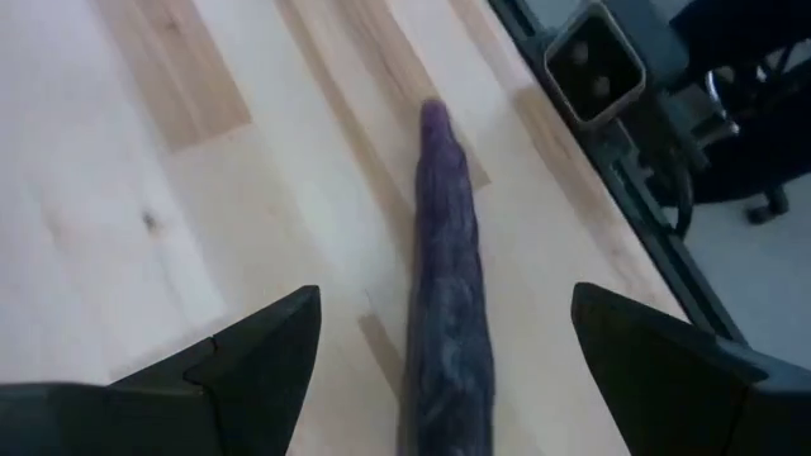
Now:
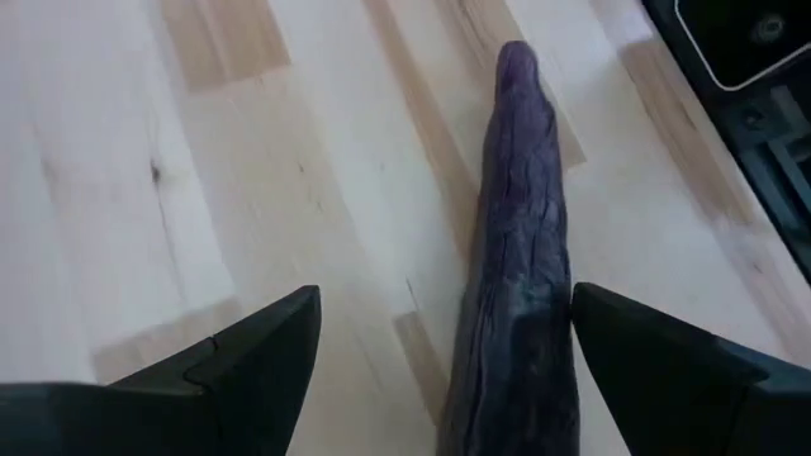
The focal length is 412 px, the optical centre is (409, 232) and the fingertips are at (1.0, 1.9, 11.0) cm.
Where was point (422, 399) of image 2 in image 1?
[384, 376]
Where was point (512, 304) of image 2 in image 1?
[443, 296]
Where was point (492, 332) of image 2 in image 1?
[429, 319]
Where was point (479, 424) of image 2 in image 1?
[428, 390]
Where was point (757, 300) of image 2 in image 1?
[617, 276]
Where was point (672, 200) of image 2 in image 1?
[556, 208]
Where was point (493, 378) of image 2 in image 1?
[434, 351]
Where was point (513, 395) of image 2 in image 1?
[448, 361]
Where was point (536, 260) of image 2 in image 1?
[457, 262]
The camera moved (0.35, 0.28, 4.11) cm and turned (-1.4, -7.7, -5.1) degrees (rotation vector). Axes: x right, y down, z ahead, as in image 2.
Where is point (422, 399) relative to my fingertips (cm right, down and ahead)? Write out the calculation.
Match in image 1: (384, 376)
Lens distortion: small
Without the rotation = (384, 376) rotated by (1.4, 7.7, 5.1) degrees = (427, 364)
Shift in y = 364 - 399 = -35 px
Pixels from centre = 364 - 232 = 132 px
Depth = (focal length * move down - pixels from centre * move ahead) / shift = (412 * 0.28 - 132 * 4.11) / (-35) = (115.36 - 542.52) / (-35) = -427.16 / (-35) = 12.2 cm
Right of the camera = (x - centre x) * depth / focal length = (422 - 409) * 12.2 / 412 = 0.4 cm
Down from the camera = (y - centre y) * depth / focal length = (399 - 232) * 12.2 / 412 = 4.9 cm
Offset = (right, down, depth) - fingertips = (0.4, 4.9, 12.2) - (1.0, 1.9, 11.0) = (-0.6, 3.0, 1.2) cm
Between the fingers? no
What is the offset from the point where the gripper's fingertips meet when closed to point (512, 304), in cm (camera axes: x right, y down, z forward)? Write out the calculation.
Match in image 1: (443, 296)
Lens distortion: small
Without the rotation = (443, 296) rotated by (1.4, 7.7, 5.1) degrees = (494, 292)
Shift in x = 494 - 512 = -18 px
Pixels from centre = 494 - 409 = 85 px
Depth = (focal length * move right - pixels from centre * move ahead) / shift = (412 * 0.35 - 85 * 4.11) / (-18) = (144.2 - 349.35) / (-18) = -205.15 / (-18) = 11.4 cm
Right of the camera = (x - centre x) * depth / focal length = (512 - 409) * 11.4 / 412 = 2.9 cm
Down from the camera = (y - centre y) * depth / focal length = (304 - 232) * 11.4 / 412 = 2.0 cm
Offset = (right, down, depth) - fingertips = (2.9, 2.0, 11.4) - (1.0, 1.9, 11.0) = (1.9, 0.1, 0.4) cm
Between the fingers? yes
